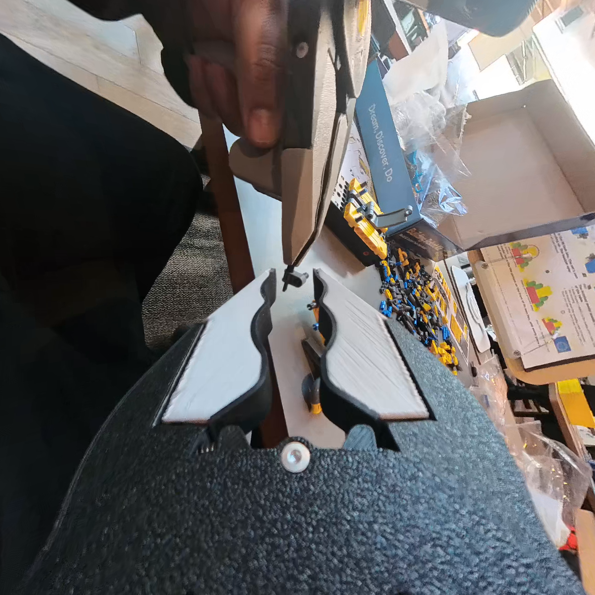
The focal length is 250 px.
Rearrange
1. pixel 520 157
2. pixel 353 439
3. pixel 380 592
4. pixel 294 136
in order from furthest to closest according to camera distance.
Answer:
pixel 520 157 → pixel 294 136 → pixel 353 439 → pixel 380 592

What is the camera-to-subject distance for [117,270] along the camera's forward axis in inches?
11.70

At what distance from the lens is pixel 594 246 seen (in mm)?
499

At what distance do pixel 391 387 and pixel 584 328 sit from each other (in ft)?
2.273

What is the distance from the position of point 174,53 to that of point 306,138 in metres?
0.118

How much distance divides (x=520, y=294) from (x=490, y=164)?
287mm

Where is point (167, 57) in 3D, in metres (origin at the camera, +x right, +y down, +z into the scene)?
(-0.083, -0.153, 0.159)

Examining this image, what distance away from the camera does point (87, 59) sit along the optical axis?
2.740 feet

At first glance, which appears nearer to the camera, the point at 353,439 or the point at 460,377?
the point at 353,439

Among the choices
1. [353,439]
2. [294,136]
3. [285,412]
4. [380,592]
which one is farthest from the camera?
[285,412]

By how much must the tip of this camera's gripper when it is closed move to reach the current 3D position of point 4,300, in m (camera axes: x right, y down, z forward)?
(-0.216, 0.016, 0.031)

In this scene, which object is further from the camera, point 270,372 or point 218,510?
point 270,372

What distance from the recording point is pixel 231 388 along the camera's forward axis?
0.229ft

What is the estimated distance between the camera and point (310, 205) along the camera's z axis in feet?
0.456

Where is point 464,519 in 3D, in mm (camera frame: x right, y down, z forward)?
(29, 39, 43)

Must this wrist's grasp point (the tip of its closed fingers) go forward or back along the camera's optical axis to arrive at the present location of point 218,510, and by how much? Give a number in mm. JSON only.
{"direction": "back", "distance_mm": 109}

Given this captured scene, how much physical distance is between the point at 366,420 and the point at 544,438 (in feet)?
1.962

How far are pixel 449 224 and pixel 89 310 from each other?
2.050ft

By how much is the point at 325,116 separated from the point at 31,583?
0.173 metres

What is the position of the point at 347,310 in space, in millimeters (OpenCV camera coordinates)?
(20, 5, 102)

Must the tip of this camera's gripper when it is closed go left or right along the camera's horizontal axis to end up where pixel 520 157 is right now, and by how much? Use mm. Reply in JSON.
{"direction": "right", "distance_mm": 474}

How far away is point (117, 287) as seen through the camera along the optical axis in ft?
0.975

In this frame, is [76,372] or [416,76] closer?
[76,372]

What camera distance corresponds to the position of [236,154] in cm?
14.9

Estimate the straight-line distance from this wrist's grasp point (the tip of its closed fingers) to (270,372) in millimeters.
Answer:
74

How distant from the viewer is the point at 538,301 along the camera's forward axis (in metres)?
0.517

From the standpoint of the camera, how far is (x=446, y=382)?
0.238ft
